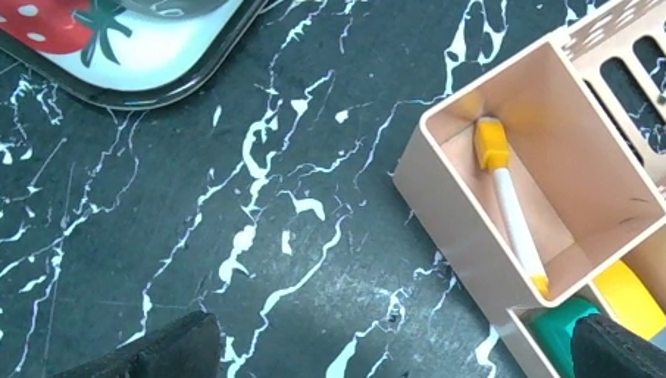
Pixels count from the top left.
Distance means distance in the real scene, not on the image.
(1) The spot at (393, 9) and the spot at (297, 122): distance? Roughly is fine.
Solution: 78 millimetres.
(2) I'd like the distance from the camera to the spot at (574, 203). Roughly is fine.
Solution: 289 millimetres.
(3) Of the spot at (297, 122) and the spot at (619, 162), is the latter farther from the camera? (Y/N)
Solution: N.
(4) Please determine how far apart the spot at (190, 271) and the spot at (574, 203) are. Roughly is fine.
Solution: 182 millimetres.
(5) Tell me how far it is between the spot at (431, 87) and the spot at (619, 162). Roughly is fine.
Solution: 115 millimetres.
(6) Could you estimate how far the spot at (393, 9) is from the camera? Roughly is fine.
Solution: 334 millimetres.
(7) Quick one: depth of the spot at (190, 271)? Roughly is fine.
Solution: 304 millimetres.
